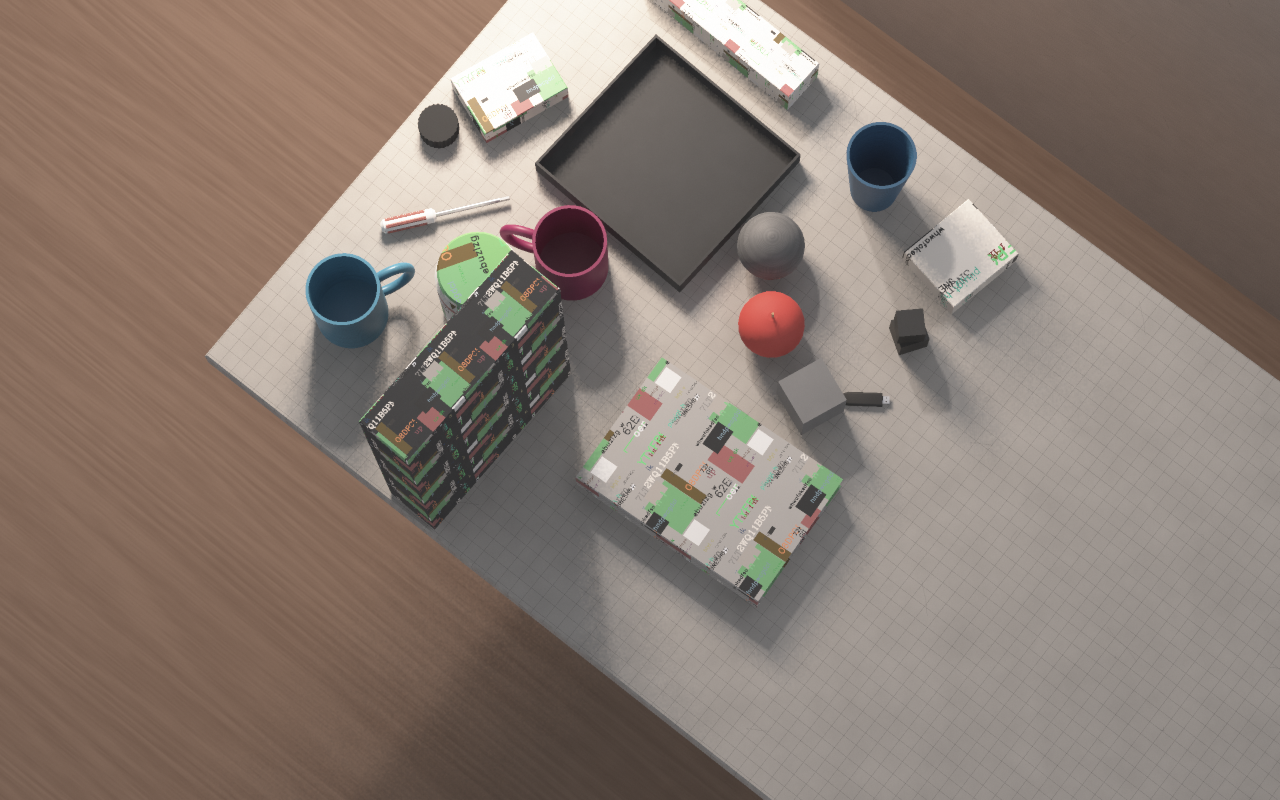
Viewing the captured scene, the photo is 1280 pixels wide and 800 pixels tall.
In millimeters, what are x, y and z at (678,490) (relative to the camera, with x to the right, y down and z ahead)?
(37, 87, 2761)

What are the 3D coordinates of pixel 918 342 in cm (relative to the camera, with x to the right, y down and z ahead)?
(27.2, -5.6, 279.7)

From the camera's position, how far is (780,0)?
11.712 ft

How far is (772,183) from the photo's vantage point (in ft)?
9.326

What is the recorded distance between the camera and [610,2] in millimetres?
2915

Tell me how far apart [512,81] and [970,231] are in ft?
1.573

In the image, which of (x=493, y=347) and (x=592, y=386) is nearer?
(x=493, y=347)

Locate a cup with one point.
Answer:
(879,164)

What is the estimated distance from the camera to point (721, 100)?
288.6 centimetres

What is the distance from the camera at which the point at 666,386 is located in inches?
109.69

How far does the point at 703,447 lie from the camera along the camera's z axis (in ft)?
9.092

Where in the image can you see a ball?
(771, 245)

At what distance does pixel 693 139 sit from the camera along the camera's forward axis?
2876mm

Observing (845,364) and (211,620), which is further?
(211,620)

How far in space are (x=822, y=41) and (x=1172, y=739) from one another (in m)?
1.161

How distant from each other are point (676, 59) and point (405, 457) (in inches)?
23.96

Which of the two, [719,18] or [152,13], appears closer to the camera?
[719,18]

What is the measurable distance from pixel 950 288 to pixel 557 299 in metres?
0.462

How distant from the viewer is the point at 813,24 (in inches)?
140.24
